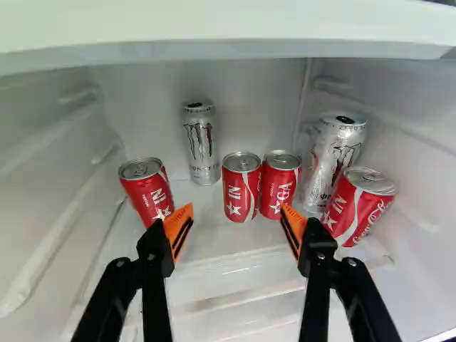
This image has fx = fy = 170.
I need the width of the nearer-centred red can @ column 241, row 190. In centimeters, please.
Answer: 5.5cm
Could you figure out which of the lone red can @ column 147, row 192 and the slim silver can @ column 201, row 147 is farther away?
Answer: the slim silver can
